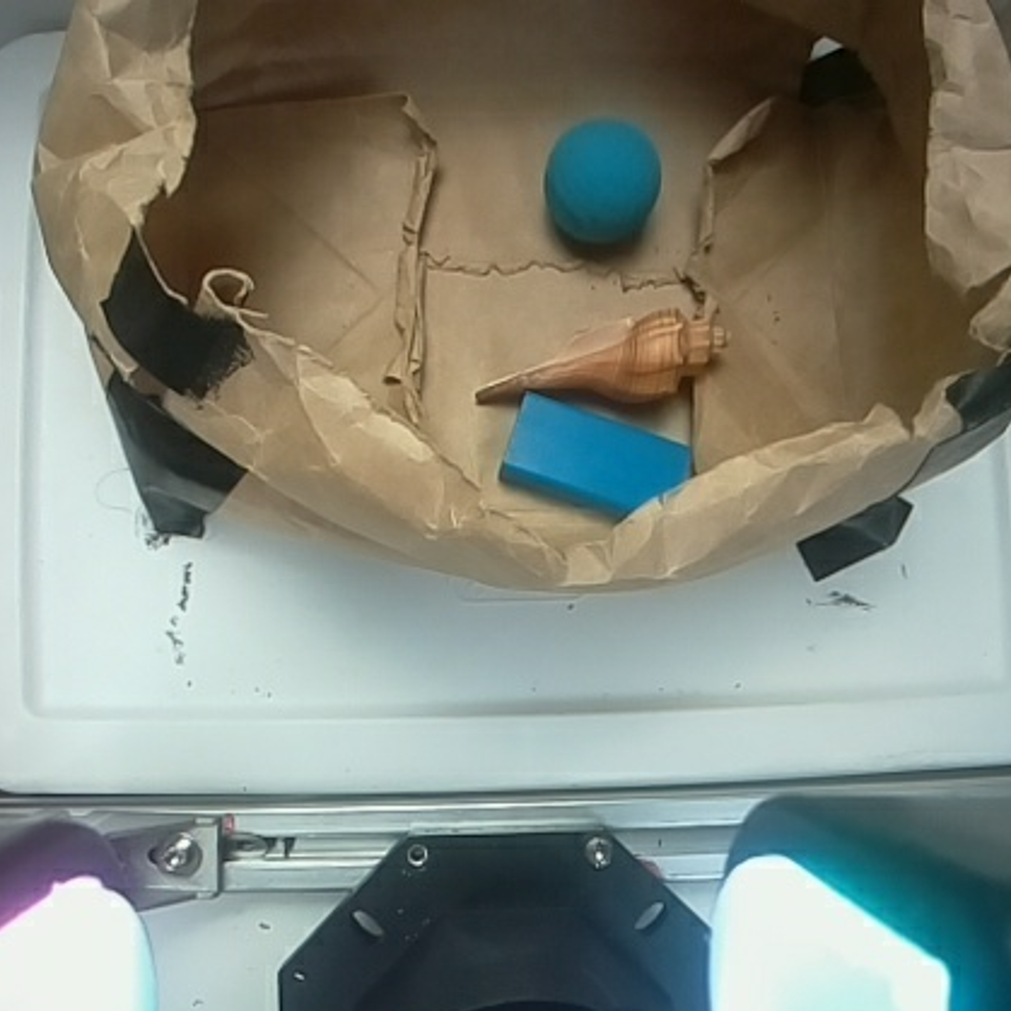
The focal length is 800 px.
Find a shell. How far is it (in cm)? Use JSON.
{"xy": [628, 360], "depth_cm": 26.5}
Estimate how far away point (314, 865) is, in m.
0.275
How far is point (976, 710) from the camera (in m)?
0.278
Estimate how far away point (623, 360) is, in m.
0.267
